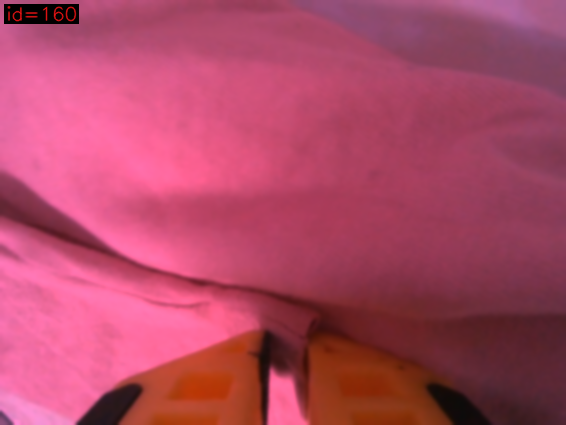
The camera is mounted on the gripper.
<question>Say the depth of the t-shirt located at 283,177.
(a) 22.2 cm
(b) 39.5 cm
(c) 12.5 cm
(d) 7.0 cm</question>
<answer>(d) 7.0 cm</answer>
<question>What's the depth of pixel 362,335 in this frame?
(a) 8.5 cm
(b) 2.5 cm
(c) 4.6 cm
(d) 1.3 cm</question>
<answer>(a) 8.5 cm</answer>
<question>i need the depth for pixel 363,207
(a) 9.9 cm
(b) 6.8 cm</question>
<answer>(b) 6.8 cm</answer>
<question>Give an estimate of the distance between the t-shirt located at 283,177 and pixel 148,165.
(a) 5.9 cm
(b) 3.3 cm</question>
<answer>(b) 3.3 cm</answer>
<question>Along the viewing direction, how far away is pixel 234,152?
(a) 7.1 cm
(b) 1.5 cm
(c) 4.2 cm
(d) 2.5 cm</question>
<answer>(a) 7.1 cm</answer>
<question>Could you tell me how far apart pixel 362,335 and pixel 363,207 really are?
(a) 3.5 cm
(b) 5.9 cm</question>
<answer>(a) 3.5 cm</answer>
